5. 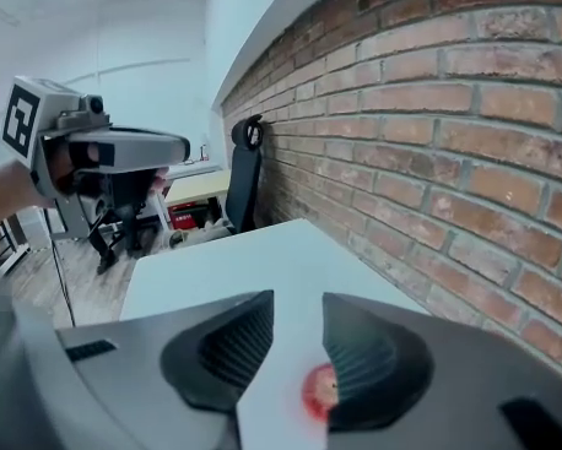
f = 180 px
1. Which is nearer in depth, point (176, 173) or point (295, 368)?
Point (295, 368) is nearer.
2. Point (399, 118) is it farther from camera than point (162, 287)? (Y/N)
N
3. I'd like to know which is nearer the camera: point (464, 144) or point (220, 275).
Point (464, 144) is nearer.
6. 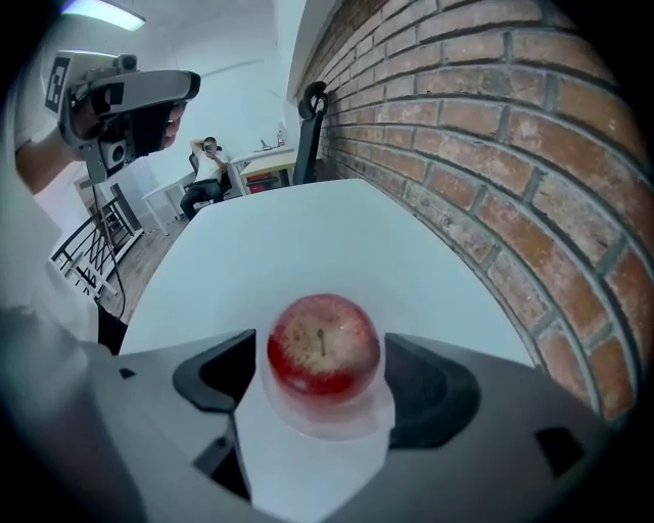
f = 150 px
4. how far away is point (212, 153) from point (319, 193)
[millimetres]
Around 2096 mm.
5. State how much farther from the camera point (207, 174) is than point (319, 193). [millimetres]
It's 1105 mm deeper.
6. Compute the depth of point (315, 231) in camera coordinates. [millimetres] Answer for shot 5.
About 631 mm.
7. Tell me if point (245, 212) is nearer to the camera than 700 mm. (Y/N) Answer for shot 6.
Y
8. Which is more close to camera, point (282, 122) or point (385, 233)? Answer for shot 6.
Point (385, 233) is the nearer one.
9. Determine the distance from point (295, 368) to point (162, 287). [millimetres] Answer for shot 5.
That's roughly 361 mm.
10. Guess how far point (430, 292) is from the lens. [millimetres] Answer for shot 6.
About 183 mm from the camera.
